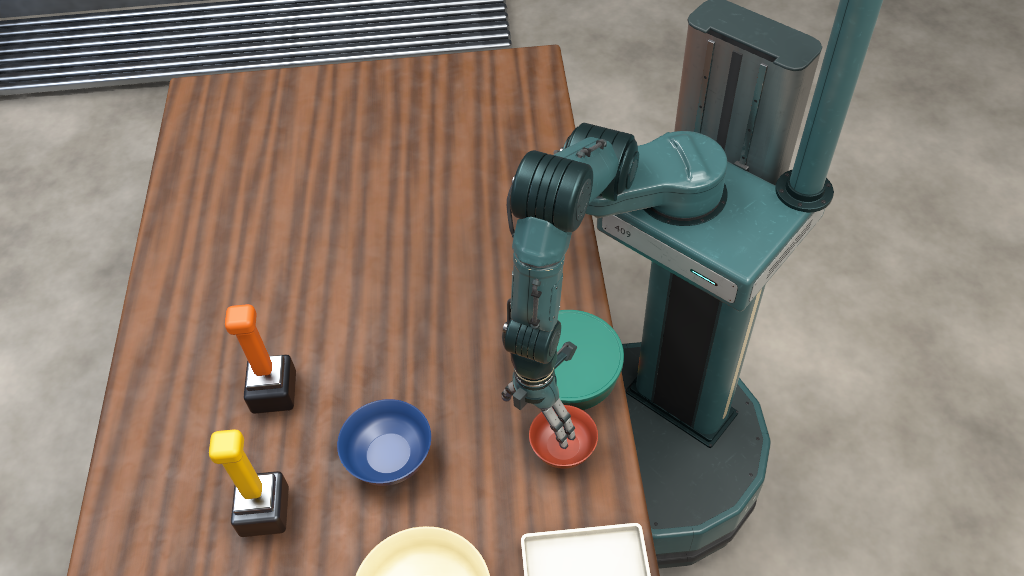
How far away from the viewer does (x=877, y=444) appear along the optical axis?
2442 millimetres

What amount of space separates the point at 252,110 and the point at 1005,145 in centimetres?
242.9

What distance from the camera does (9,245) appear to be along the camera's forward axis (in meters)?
2.989

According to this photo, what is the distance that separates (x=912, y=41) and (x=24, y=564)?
330.7 centimetres

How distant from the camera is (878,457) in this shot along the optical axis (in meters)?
2.420

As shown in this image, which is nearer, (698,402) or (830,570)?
(698,402)

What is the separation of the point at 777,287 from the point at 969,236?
2.092 feet

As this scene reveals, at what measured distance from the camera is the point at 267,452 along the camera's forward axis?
1.541 meters

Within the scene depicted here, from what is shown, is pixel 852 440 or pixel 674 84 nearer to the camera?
pixel 852 440

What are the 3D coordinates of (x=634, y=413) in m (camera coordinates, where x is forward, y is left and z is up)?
(2.250, -0.295, -0.302)

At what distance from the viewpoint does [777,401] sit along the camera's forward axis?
253.2 centimetres

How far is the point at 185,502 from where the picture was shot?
1492 millimetres

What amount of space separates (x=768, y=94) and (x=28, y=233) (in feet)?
8.300

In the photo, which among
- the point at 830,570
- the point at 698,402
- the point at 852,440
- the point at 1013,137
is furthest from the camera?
the point at 1013,137

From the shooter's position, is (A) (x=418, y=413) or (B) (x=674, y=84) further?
(B) (x=674, y=84)

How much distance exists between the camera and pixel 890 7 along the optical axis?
11.663 feet

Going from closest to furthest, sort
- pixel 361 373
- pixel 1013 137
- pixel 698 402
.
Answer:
pixel 361 373
pixel 698 402
pixel 1013 137

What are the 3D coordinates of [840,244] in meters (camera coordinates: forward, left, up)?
(2.857, -1.003, 0.133)

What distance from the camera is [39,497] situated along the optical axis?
244.4 cm

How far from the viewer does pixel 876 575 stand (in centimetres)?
223.2

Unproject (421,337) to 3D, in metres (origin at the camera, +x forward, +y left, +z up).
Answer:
(1.670, 0.162, -0.088)

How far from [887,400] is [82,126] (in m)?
2.802

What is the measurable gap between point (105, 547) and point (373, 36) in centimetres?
243.2
